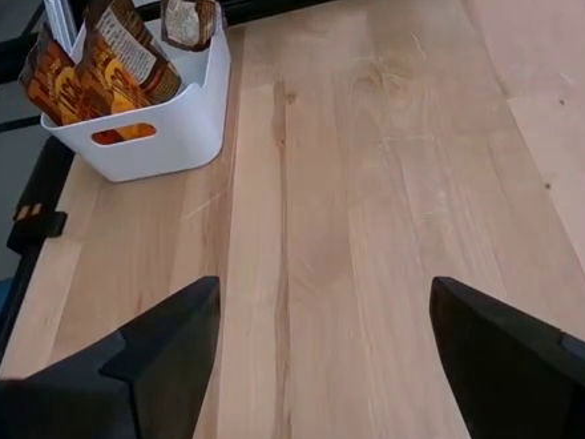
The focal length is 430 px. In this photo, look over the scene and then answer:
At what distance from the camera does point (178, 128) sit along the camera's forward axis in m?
0.352

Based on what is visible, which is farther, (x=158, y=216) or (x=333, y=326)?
(x=158, y=216)

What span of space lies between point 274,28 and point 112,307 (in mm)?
351

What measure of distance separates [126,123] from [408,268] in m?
0.242

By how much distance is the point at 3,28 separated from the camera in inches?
99.84

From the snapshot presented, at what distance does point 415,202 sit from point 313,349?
0.429ft

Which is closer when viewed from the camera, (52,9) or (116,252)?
(116,252)

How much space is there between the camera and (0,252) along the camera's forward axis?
1.519 meters

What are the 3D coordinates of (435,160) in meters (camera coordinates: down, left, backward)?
(-0.046, -0.111, -0.338)

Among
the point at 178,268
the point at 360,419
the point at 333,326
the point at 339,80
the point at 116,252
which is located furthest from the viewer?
the point at 339,80

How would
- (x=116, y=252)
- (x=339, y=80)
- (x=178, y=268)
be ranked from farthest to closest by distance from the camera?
(x=339, y=80)
(x=116, y=252)
(x=178, y=268)

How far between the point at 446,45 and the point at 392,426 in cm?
33.7

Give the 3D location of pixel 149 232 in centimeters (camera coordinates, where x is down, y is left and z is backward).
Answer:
(1.1, 12.3, -36.8)

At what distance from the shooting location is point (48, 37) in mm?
371

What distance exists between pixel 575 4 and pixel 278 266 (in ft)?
1.197

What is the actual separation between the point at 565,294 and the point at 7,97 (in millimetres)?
2595

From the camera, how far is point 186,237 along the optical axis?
0.354 metres

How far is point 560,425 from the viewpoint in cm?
6.5

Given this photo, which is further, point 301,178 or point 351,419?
point 301,178

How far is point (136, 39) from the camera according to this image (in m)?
0.372

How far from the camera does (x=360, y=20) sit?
0.462 m

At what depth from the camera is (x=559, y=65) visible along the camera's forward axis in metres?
0.361

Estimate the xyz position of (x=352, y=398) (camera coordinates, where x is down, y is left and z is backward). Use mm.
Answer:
(106, -36, -257)
